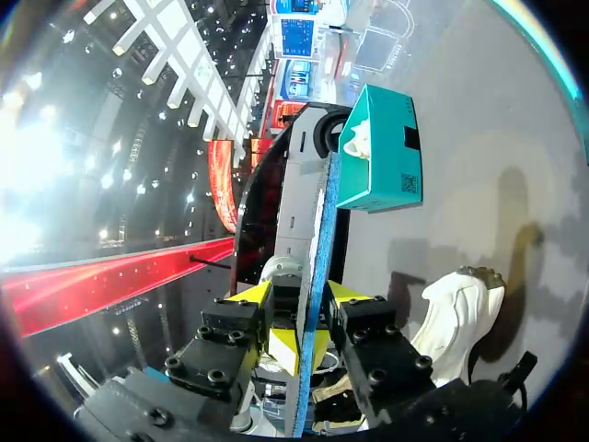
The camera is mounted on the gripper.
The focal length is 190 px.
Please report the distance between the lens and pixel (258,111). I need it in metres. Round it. Roughly 7.0 m.
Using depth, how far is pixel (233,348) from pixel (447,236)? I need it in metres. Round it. Roughly 0.4 m.
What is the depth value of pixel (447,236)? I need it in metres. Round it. Roughly 0.3 m.
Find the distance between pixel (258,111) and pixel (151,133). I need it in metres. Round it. Roughly 4.2 m.
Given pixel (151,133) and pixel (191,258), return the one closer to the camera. Pixel (151,133).
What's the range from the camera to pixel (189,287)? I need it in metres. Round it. Roughly 6.0 m.
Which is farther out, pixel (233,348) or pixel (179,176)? Pixel (179,176).
